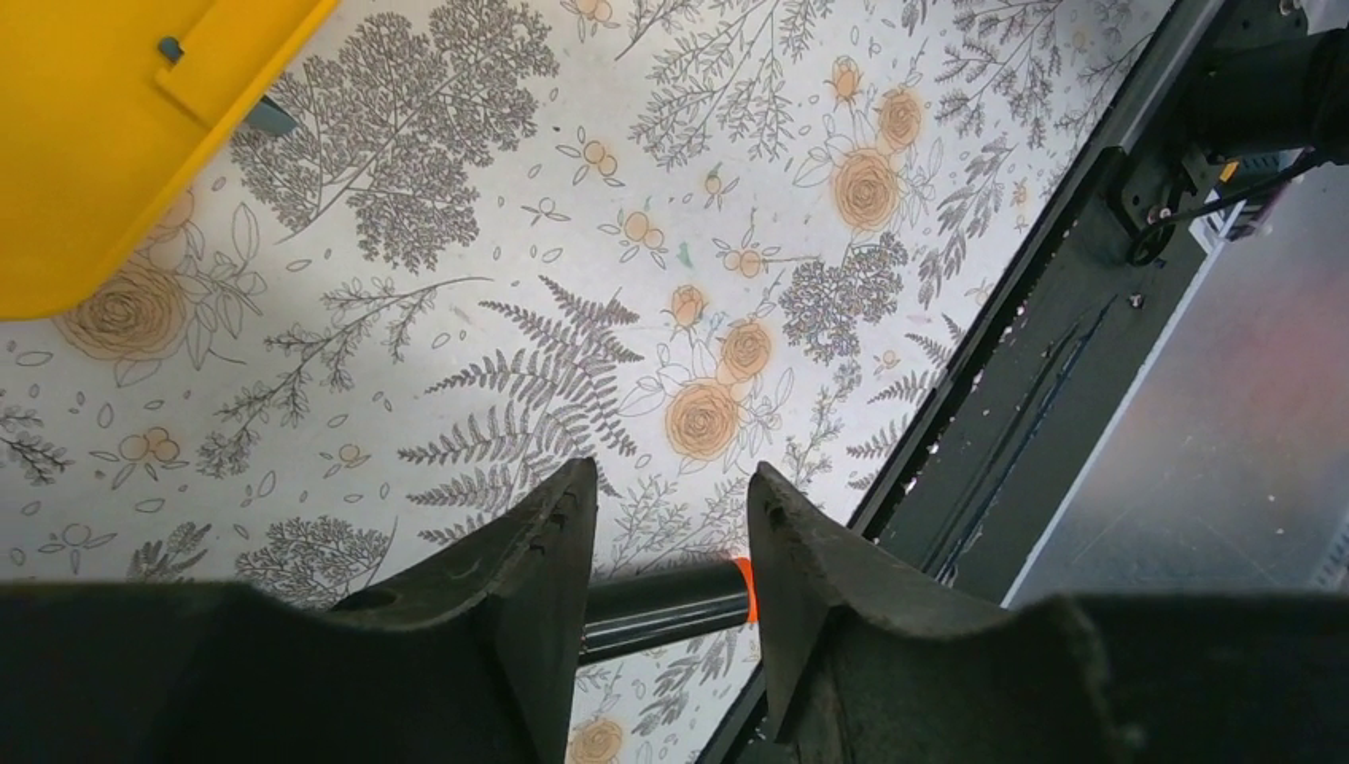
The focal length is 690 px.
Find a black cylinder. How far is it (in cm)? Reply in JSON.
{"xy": [657, 608], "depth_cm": 31.3}
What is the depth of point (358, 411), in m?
0.278
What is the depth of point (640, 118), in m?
0.303
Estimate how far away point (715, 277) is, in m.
0.331
